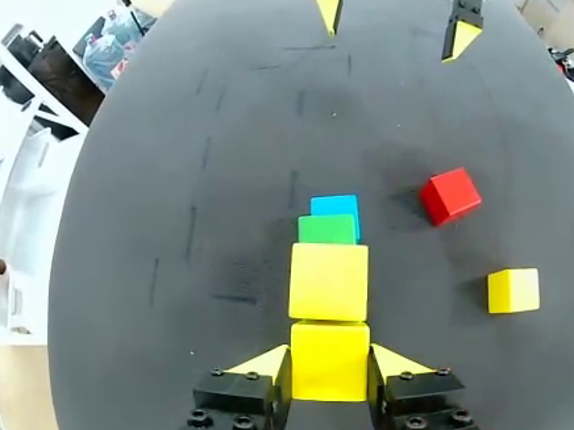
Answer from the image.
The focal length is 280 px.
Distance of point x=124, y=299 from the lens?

8 inches

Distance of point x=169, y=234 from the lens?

9 inches

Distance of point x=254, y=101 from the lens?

10 inches

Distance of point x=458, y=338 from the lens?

6 inches

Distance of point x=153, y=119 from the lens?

11 inches

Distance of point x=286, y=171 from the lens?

9 inches

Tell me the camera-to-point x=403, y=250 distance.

7 inches

